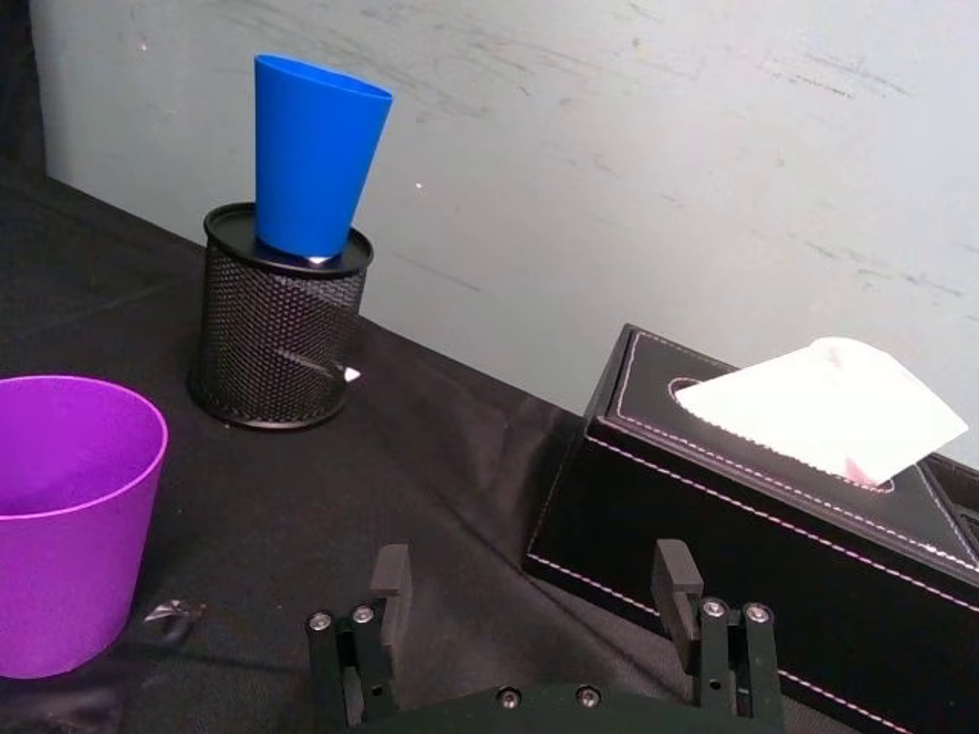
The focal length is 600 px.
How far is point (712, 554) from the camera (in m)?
0.260
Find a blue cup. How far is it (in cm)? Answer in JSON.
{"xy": [321, 118], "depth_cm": 25.7}
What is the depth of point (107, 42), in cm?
76.5
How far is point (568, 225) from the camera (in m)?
0.648
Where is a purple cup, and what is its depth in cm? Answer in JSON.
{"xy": [83, 442], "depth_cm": 19.9}
